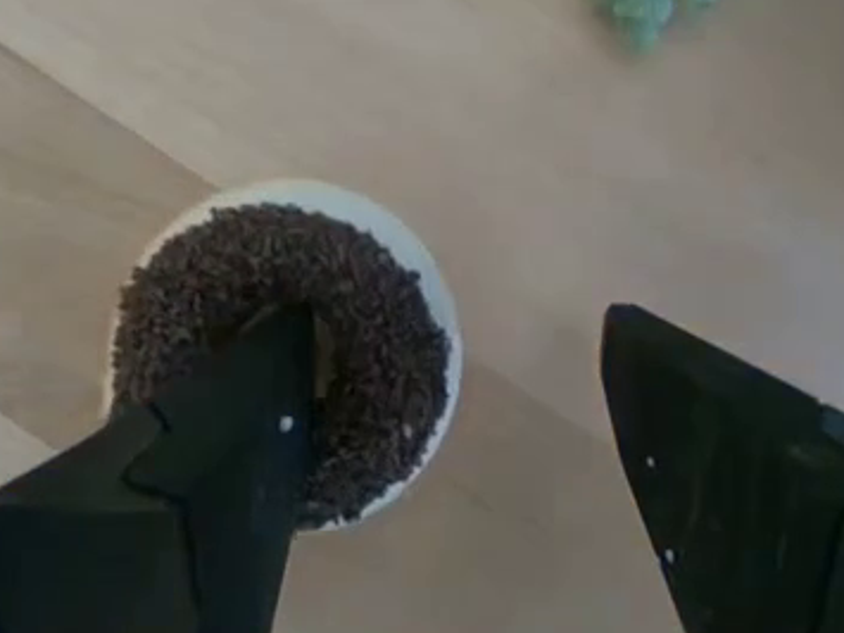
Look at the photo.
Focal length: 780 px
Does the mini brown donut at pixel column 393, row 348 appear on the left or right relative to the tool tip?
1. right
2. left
2
